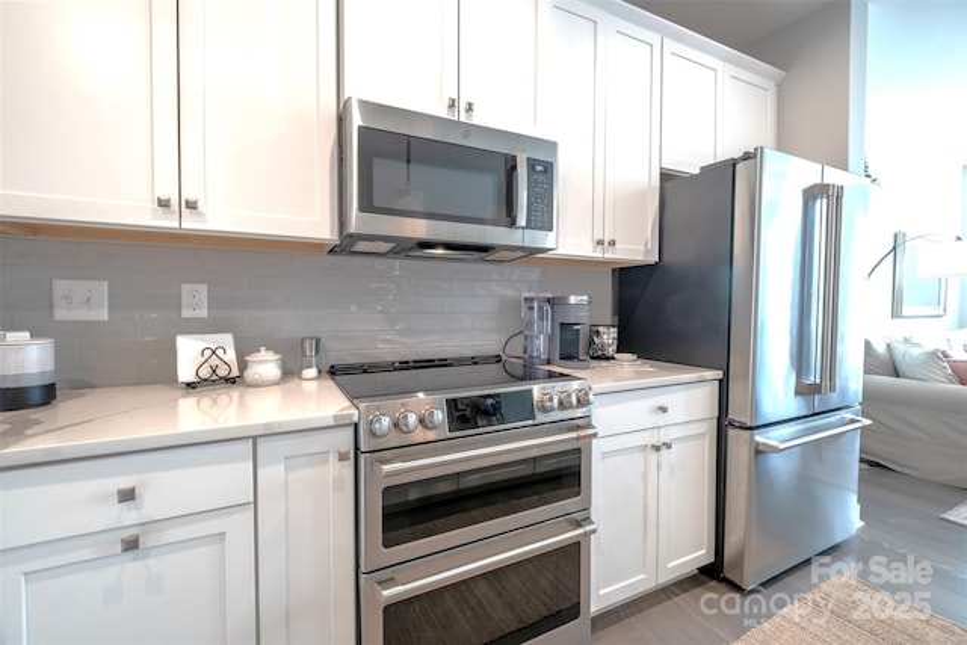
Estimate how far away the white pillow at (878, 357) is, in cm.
340.6
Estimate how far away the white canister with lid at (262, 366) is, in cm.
144.3
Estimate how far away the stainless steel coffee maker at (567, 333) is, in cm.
204.3
